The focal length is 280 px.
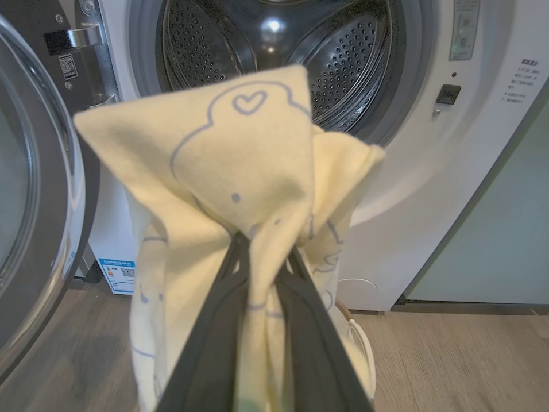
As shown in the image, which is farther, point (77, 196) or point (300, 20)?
point (300, 20)

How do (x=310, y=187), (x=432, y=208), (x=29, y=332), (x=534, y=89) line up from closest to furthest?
1. (x=310, y=187)
2. (x=29, y=332)
3. (x=534, y=89)
4. (x=432, y=208)

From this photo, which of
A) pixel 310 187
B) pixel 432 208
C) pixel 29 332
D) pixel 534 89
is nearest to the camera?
pixel 310 187

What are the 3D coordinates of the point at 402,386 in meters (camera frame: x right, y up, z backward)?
(0.243, -0.345, -0.538)

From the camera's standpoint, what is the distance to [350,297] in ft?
1.92

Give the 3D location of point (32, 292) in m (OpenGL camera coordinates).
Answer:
(-0.203, -0.073, -0.222)

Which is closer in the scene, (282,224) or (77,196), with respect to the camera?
(282,224)

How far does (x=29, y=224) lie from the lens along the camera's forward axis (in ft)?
0.82

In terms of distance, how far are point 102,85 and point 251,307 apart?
1.153 feet

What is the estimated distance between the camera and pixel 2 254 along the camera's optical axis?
255 millimetres

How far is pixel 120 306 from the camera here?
23.36 inches

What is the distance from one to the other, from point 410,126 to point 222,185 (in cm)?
34.9

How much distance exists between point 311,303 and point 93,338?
641mm

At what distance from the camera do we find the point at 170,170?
0.285 feet

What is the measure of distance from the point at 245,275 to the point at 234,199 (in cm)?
2.3

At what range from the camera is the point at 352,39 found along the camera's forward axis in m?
0.32

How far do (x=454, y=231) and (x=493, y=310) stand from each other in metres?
0.39

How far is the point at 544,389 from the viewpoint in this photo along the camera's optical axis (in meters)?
0.56

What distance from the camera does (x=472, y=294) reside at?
0.58 m

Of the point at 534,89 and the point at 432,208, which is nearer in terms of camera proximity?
the point at 534,89

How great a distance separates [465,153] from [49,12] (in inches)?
18.67

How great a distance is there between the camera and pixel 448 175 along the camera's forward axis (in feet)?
1.26

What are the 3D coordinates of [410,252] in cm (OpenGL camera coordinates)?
(23.4, -8.1, -49.2)
